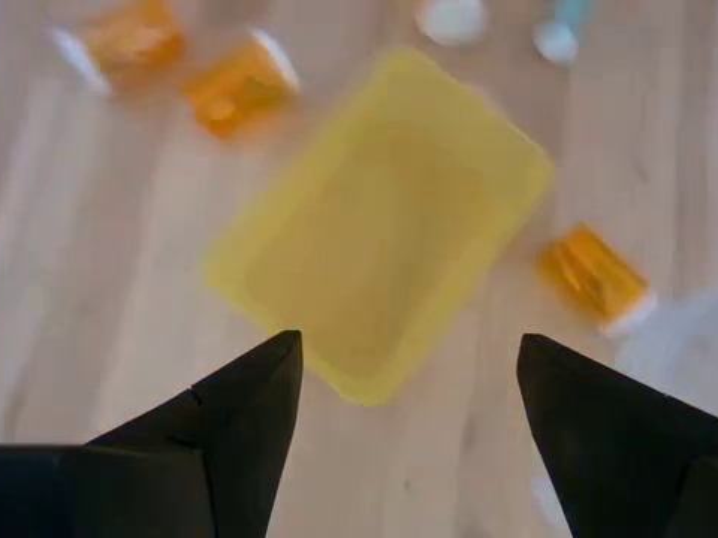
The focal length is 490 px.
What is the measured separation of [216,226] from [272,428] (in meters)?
0.263

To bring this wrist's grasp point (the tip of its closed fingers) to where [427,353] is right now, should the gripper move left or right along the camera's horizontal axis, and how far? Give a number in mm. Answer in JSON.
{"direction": "right", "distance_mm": 34}

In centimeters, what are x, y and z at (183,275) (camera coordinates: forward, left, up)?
(32.2, 11.6, -0.5)

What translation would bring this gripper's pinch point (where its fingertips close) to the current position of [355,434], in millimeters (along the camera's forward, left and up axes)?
(206, 15, -88)

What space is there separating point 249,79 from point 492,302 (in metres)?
0.222

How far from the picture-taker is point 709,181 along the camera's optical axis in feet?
1.220

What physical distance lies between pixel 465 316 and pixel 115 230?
9.56 inches

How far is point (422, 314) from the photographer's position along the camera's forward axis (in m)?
0.332

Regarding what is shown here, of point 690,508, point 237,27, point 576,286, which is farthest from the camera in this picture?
point 237,27

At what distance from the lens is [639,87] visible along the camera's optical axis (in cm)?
38.0

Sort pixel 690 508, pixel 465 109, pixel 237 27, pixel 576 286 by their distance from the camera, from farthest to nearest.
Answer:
pixel 237 27, pixel 576 286, pixel 465 109, pixel 690 508

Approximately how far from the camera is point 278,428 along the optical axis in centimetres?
8.9

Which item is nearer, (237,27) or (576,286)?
(576,286)

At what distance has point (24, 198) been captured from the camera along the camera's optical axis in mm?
321

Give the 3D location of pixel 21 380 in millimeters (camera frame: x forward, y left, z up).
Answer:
(301, 210, -69)

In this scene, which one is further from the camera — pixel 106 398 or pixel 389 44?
pixel 389 44

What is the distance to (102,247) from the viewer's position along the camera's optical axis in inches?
12.60

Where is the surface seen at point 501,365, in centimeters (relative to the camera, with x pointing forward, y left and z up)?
(33.2, -9.9, -6.7)

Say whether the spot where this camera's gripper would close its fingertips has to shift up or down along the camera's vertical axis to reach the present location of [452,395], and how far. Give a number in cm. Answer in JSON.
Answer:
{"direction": "down", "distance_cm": 6.5}

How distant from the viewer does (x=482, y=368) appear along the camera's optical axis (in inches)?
12.99

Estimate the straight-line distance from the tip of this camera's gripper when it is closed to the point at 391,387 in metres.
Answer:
0.169

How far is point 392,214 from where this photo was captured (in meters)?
0.342

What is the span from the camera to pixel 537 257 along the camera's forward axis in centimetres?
34.7

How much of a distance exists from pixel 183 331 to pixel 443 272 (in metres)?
0.179

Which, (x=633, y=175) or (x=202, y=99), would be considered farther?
(x=633, y=175)

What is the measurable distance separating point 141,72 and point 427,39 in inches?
8.20

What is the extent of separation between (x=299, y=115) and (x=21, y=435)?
0.897ft
